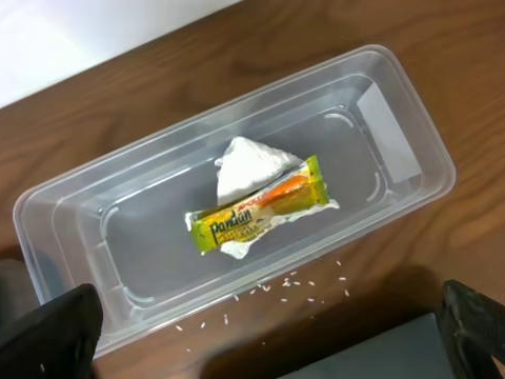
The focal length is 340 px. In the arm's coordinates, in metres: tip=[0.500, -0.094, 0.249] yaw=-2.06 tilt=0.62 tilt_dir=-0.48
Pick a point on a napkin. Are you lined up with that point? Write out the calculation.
Napkin: pixel (249, 163)
Going straight down, the gripper lands at: (263, 271)
Error right in the picture ≈ -0.014 m
Error up in the picture ≈ 0.098 m
Picture right, in the arm's axes = (cos(yaw), sin(yaw)) = (cos(-2.06), sin(-2.06)) = (-0.470, -0.883)
Picture up, in the arm's axes = (-sin(yaw), cos(yaw)) = (0.883, -0.470)
Move = error right · picture right + error up · picture up = -0.014 · (-0.470, -0.883) + 0.098 · (0.883, -0.470) = (0.093, -0.034) m
Goal = tip + move = (0.500, -0.094) + (0.093, -0.034) = (0.593, -0.128) m
Length of the move = √(0.093² + (-0.034)²) = 0.099 m
Lined up (within 0.02 m)? 0.099 ≥ 0.02, so no
